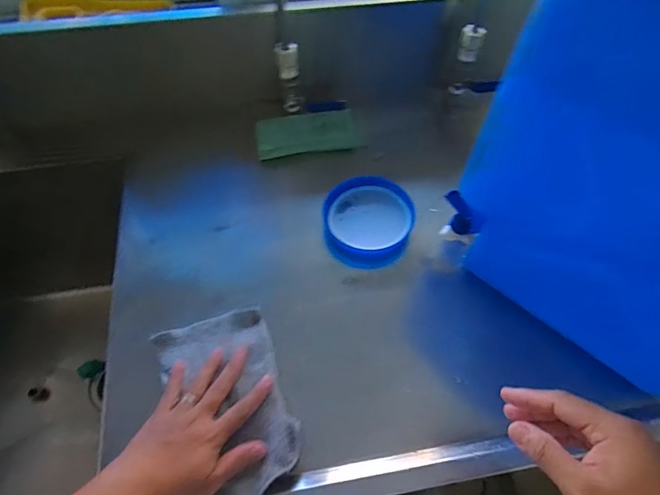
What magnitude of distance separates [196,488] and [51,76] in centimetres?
61.0

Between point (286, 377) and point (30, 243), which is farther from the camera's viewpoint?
point (30, 243)

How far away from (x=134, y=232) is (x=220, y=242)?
0.377ft

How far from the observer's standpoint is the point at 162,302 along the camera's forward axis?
0.532 metres

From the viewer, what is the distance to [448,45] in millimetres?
721

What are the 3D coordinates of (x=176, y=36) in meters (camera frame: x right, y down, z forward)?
(-0.242, -0.332, 0.685)

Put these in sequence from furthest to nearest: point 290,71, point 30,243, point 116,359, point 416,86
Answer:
point 30,243, point 416,86, point 290,71, point 116,359

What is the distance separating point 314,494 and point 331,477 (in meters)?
0.024

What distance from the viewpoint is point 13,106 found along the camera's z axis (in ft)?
2.086

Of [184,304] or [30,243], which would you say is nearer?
[184,304]

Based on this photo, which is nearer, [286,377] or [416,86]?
[286,377]

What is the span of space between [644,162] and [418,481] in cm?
36.0

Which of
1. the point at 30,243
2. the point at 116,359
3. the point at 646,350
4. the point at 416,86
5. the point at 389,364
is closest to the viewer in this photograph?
the point at 646,350

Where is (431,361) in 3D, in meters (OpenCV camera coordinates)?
(0.136, 0.153, 0.557)

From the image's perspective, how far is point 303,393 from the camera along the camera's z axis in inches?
19.31

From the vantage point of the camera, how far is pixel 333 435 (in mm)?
488

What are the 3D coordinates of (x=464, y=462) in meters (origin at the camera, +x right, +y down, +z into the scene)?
(0.140, 0.225, 0.429)

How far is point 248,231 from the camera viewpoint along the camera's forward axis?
0.598 metres

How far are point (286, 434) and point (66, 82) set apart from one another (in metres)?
0.606

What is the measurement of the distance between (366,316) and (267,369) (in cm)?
14.7

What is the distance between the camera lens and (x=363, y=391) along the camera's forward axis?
527 millimetres

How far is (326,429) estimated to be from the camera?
19.17 inches

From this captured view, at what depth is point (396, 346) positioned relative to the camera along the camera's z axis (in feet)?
1.822
